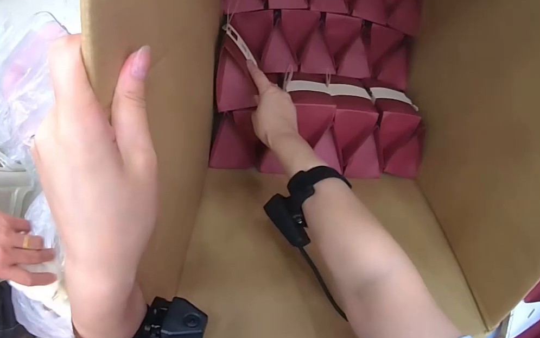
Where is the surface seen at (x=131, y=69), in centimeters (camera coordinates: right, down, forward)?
(-7.3, -5.1, 15.9)

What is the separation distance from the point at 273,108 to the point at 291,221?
0.515 feet

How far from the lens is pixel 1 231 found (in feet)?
0.971

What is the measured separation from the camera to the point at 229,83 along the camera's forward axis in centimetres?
51.3

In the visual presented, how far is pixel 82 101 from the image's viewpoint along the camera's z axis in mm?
130

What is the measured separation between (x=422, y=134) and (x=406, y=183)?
0.324ft

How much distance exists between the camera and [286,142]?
410 millimetres

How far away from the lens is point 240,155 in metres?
0.603

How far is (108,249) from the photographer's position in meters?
0.155

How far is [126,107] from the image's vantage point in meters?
0.158

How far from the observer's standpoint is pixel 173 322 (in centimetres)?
21.5

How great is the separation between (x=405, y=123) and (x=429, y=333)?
16.26 inches

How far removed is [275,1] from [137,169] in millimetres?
535

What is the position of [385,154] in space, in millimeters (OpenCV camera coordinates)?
(218, -22, 601)

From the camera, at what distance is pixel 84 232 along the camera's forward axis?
5.84 inches

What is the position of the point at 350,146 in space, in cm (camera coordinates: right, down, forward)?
(14.7, -3.9, 59.5)
